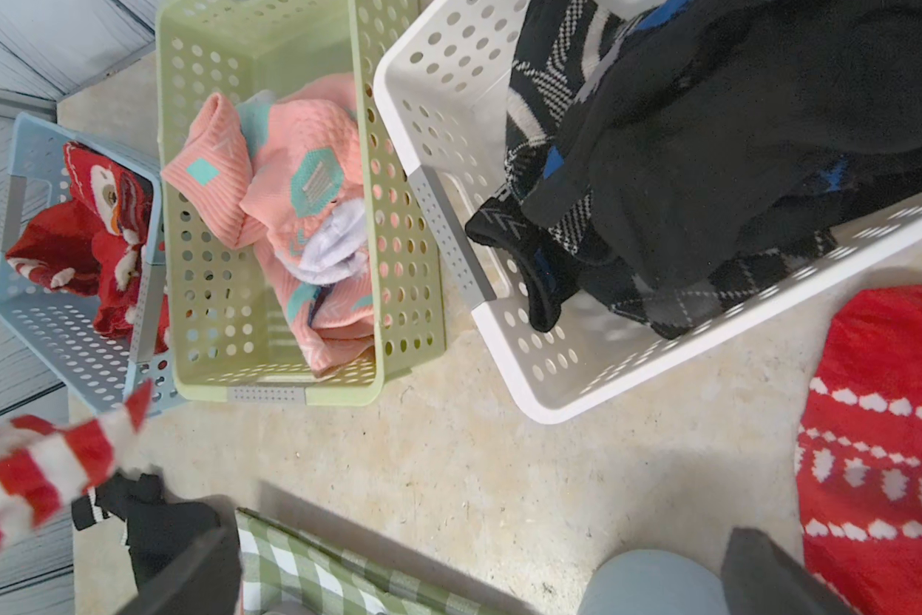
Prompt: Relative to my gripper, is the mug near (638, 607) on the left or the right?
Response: right

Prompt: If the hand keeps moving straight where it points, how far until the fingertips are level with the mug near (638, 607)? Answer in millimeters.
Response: 88 millimeters

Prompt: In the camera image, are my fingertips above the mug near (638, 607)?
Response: yes

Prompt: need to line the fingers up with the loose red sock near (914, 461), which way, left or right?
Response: right

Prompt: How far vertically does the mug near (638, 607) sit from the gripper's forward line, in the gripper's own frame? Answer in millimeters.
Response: 169 millimeters down

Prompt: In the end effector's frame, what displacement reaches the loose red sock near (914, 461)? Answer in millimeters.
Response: 199 millimeters right, 95 millimeters down, 107 millimeters forward

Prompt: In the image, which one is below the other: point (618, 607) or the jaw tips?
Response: point (618, 607)

